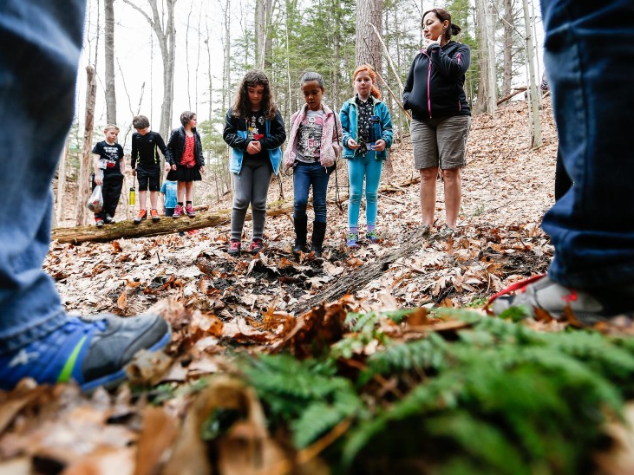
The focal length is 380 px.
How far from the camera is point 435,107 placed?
4.16 metres

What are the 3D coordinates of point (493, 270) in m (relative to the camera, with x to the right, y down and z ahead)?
(1.25, 0.24, 2.67)

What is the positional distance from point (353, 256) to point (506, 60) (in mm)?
22795

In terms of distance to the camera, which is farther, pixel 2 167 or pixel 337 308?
pixel 337 308

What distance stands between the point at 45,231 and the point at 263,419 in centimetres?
96

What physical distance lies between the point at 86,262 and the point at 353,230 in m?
3.60

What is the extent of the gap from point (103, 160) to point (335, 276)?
20.5 feet

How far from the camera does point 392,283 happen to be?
9.51 ft

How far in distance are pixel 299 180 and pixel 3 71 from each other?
4.08 meters

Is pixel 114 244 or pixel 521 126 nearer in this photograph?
pixel 114 244

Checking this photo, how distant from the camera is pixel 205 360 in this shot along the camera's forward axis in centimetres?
114

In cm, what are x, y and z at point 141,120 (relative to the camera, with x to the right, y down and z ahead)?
(-375, -250, 807)

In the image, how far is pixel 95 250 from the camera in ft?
18.6

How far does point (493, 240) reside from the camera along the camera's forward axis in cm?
366

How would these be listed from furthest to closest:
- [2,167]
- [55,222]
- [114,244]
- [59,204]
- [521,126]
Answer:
[521,126] > [59,204] > [55,222] > [114,244] > [2,167]

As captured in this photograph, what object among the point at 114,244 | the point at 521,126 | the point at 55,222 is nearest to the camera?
the point at 114,244

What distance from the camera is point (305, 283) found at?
385cm

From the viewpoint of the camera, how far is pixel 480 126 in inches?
695

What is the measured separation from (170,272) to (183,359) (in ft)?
9.94

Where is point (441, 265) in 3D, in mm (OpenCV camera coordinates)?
(1016, 229, 3074)

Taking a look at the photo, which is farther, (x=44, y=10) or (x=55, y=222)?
(x=55, y=222)

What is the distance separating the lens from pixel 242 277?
4.01 meters

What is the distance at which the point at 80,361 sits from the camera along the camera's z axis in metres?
1.00
